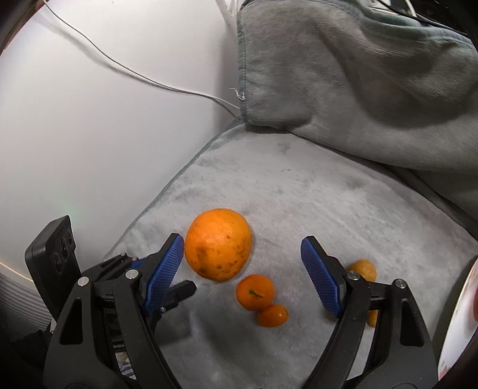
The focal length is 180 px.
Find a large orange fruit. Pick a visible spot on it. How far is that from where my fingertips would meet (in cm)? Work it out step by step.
Where the fingertips would meet: at (242, 239), depth ≈ 12.9 cm
Large orange fruit: at (218, 241), depth ≈ 14.8 cm
Ahead = object depth - fingertip depth = 14.8 - 12.9 = 1.9 cm
Right of the fingertips ≈ -2.0 cm
Down from the fingertips ≈ 0.7 cm
Distance = √(ahead² + right² + down²) = √(1.9² + (-2.0)² + 0.7²) = 2.8 cm
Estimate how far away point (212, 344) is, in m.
0.143
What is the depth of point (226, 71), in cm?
26.7
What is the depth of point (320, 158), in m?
0.224
